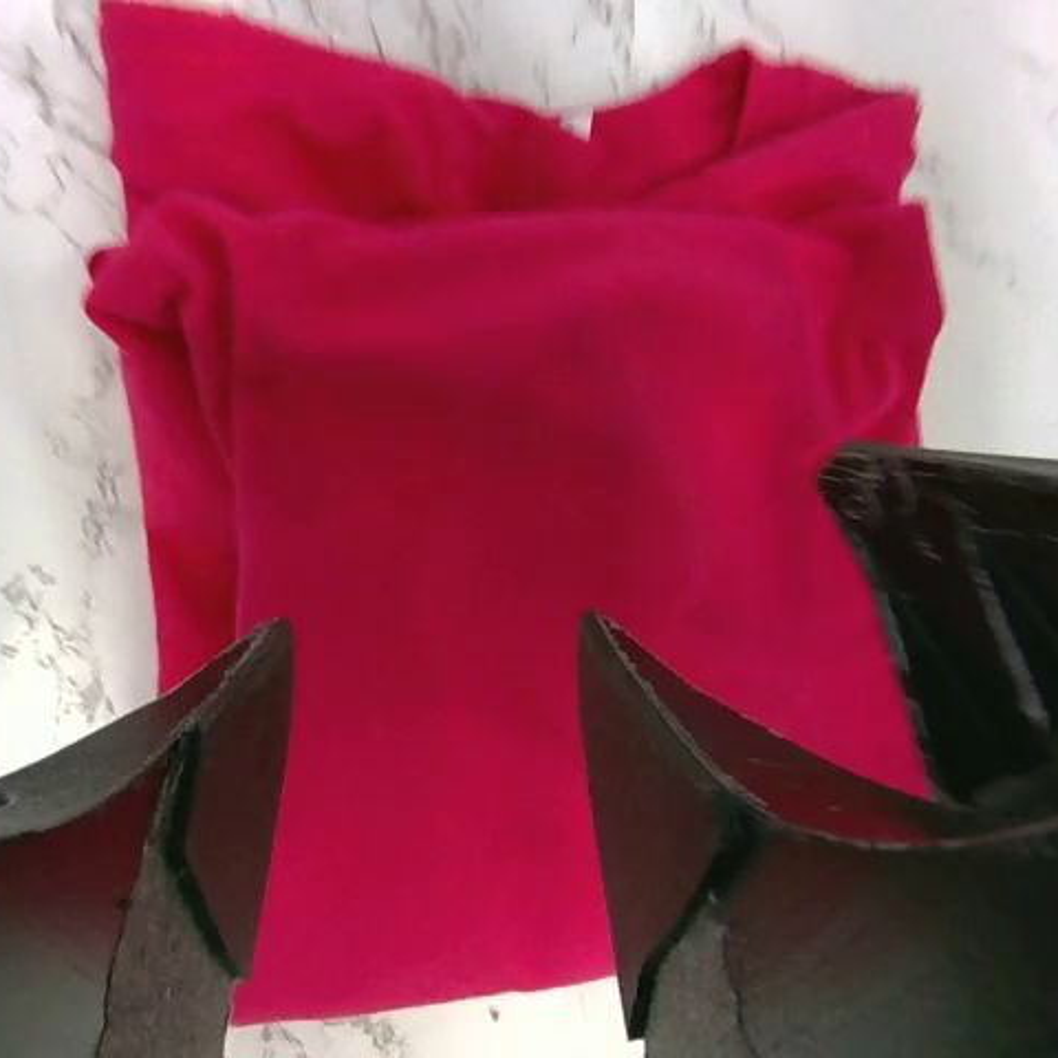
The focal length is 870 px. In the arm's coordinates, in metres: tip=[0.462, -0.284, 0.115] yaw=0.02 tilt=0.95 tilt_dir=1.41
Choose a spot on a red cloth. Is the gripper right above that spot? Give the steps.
Red cloth: pixel (481, 373)
Spot straight below the gripper: (390, 625)
Offset right in the picture ≈ 0.017 m
Offset up in the picture ≈ 0.053 m
Picture right, in the arm's axes = (cos(yaw), sin(yaw)) = (cos(0.02), sin(0.02)) = (1.000, 0.020)
Picture up, in the arm's axes = (-sin(yaw), cos(yaw)) = (-0.020, 1.000)
Move = offset right × picture right + offset up × picture up = 0.017 × (1.000, 0.020) + 0.053 × (-0.020, 1.000) = (0.016, 0.053) m
New position = tip + move = (0.462, -0.284) + (0.016, 0.053) = (0.478, -0.231) m
Length of the move = √(0.016² + 0.053²) = 0.055 m
Lined up (within 0.02 m)? 0.055 ≥ 0.02, so no
